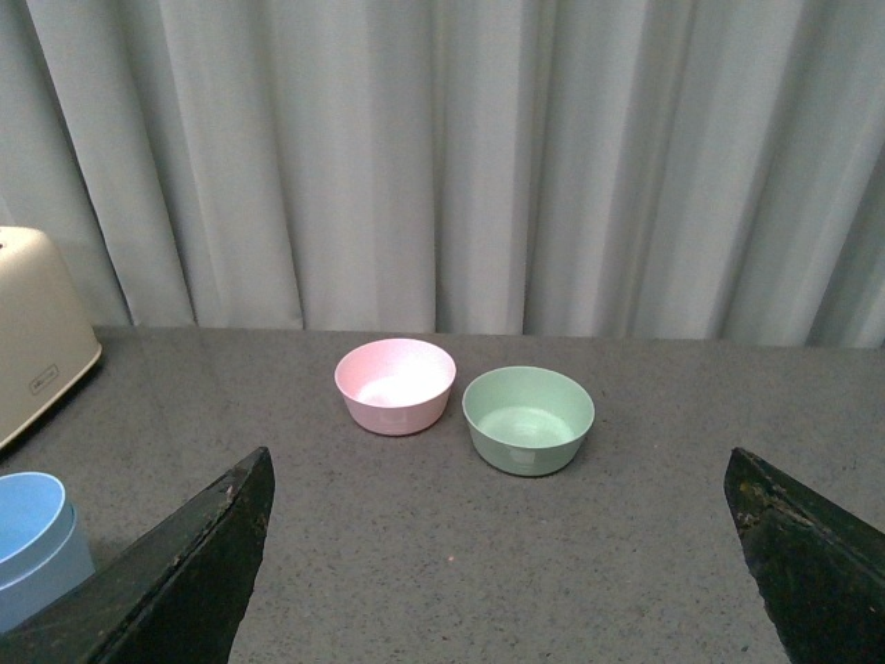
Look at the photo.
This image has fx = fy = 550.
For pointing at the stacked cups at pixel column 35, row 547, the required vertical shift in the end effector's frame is down.
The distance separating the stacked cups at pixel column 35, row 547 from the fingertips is 0.336 m.
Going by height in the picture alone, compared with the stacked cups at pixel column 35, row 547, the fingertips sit higher.
